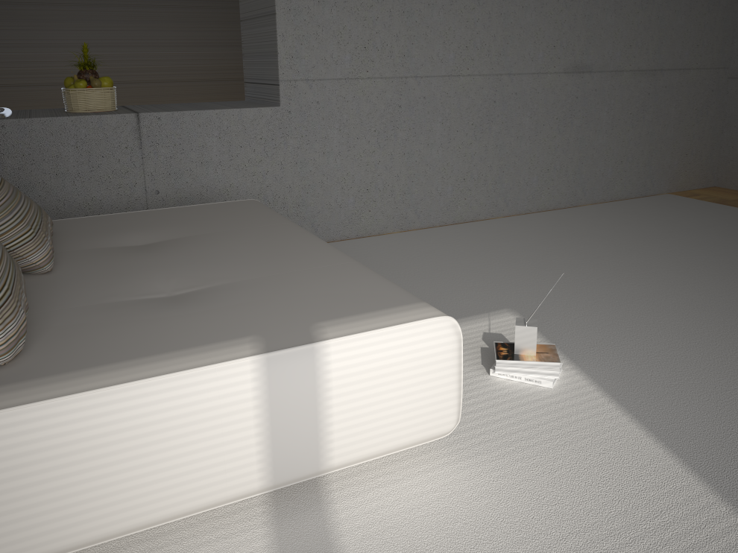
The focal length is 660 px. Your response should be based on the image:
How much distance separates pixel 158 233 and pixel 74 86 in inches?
64.3

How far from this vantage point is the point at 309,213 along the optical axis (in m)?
4.79

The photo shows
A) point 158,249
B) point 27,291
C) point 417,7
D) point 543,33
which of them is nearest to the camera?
point 27,291

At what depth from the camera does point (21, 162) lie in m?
3.87

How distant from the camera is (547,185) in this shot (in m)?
5.71

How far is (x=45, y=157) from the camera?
12.9 feet

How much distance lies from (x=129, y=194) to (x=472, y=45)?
2772 millimetres

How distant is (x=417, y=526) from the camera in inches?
77.6

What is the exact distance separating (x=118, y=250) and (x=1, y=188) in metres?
0.52

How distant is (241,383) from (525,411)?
1219 millimetres

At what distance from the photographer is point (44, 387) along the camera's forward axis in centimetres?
171

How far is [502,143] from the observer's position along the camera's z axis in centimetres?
537

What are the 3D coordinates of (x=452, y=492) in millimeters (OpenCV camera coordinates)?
(260, 671, 2115)

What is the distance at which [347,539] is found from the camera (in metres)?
1.93

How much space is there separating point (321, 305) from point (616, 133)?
15.2ft

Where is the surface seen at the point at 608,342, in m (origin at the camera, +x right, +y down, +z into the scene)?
(1.14, 0.31, 3.15)

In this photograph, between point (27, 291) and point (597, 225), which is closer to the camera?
point (27, 291)

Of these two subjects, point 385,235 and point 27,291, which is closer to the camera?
point 27,291

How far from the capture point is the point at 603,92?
5.71 m

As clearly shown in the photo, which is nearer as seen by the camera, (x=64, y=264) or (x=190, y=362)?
(x=190, y=362)

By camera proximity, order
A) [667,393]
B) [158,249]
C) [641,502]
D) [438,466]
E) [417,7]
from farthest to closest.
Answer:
[417,7]
[158,249]
[667,393]
[438,466]
[641,502]

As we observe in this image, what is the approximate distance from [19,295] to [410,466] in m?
1.34

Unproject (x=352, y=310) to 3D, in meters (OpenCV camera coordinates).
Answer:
(-0.05, 0.11, 2.18)
